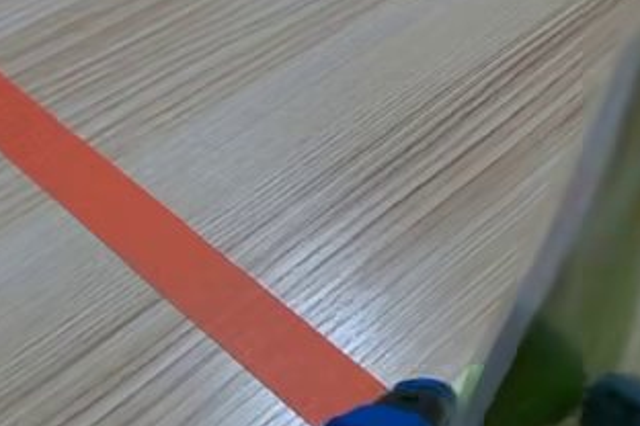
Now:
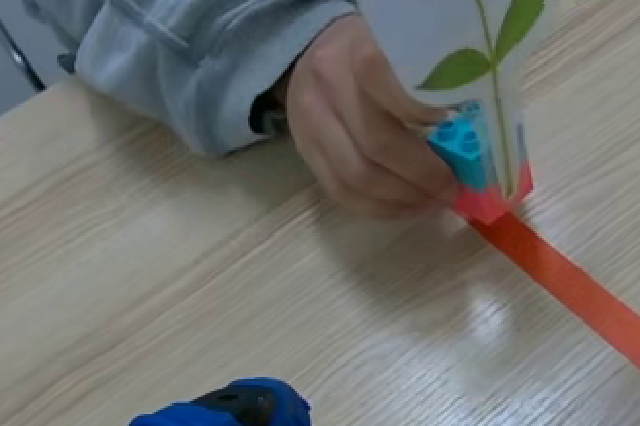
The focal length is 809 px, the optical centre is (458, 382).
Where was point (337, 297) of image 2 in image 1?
out of view
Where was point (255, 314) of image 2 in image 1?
out of view
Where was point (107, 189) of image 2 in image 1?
out of view
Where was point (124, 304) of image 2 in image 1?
out of view
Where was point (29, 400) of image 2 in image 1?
out of view
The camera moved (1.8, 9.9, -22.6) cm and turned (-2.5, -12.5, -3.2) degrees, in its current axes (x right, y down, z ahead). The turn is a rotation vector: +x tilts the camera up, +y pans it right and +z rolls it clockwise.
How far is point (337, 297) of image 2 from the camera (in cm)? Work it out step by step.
In image 1: out of view, so can't triangulate
Depth by eye ≈ 39.7 cm
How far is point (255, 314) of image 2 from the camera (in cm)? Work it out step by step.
In image 1: out of view, so can't triangulate
Depth by eye ≈ 39.9 cm
